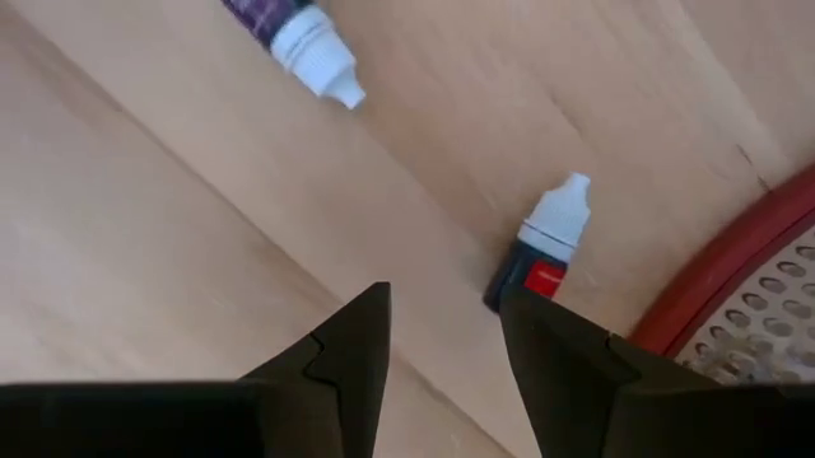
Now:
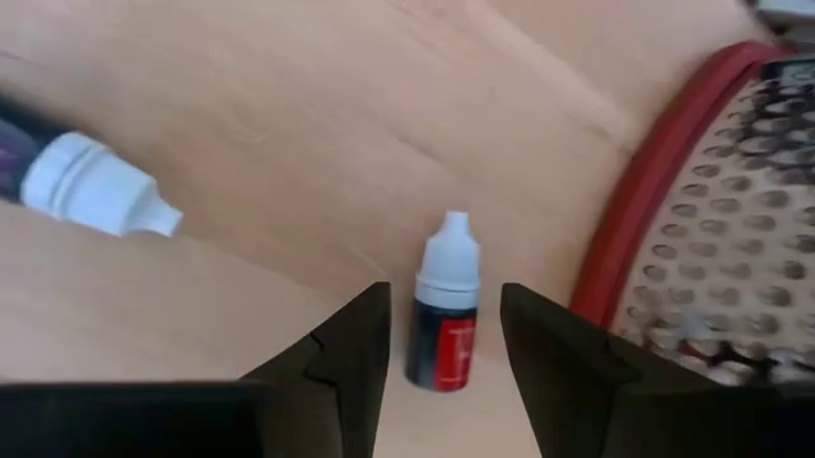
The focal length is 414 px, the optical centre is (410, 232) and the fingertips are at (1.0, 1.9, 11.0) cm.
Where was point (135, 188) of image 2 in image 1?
[341, 63]
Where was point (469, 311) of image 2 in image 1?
[561, 263]
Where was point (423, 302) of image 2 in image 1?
[523, 240]
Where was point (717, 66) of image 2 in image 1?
out of view
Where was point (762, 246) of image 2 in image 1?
out of view
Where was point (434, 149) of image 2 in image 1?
[580, 117]
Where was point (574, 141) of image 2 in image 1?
[713, 153]
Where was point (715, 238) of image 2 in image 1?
out of view
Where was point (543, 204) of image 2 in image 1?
[661, 202]
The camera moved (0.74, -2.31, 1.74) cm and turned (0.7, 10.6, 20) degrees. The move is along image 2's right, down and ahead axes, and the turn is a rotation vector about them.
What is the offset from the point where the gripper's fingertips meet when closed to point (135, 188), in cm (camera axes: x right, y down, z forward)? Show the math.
Same point in image 1: (341, 63)
Lens distortion: small
Without the rotation = (341, 63) rotated by (-0.7, -10.6, -20) degrees = (203, 108)
Disparity in y = 108 - 188 = -80 px
Pixels from centre = 108 - 232 = -124 px
Depth = (focal length * move down - pixels from centre * move ahead) / disparity = (414 * (-2.31) - (-124) * 1.74) / (-80) = (-956.34 - (-215.76)) / (-80) = -740.58 / (-80) = 9.3 cm
Right of the camera = (x - centre x) * depth / focal length = (135 - 410) * 9.3 / 414 = -6.2 cm
Down from the camera = (y - centre y) * depth / focal length = (188 - 232) * 9.3 / 414 = -1.0 cm
Offset = (right, down, depth) - fingertips = (-6.2, -1.0, 9.3) - (1.0, 1.9, 11.0) = (-7.2, -2.9, -1.7) cm
Would the fingertips close on that exact spot? no
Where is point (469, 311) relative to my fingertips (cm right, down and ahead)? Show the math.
Same point in image 1: (561, 263)
Lens distortion: small
Without the rotation = (561, 263) rotated by (-0.7, -10.6, -20) degrees = (483, 228)
Disparity in y = 228 - 311 = -83 px
Pixels from centre = 228 - 232 = -4 px
Depth = (focal length * move down - pixels from centre * move ahead) / disparity = (414 * (-2.31) - (-4) * 1.74) / (-83) = (-956.34 - (-6.96)) / (-83) = -949.38 / (-83) = 11.4 cm
Right of the camera = (x - centre x) * depth / focal length = (469 - 410) * 11.4 / 414 = 1.6 cm
Down from the camera = (y - centre y) * depth / focal length = (311 - 232) * 11.4 / 414 = 2.2 cm
Offset = (right, down, depth) - fingertips = (1.6, 2.2, 11.4) - (1.0, 1.9, 11.0) = (0.6, 0.3, 0.4) cm
Would the fingertips close on that exact spot? yes
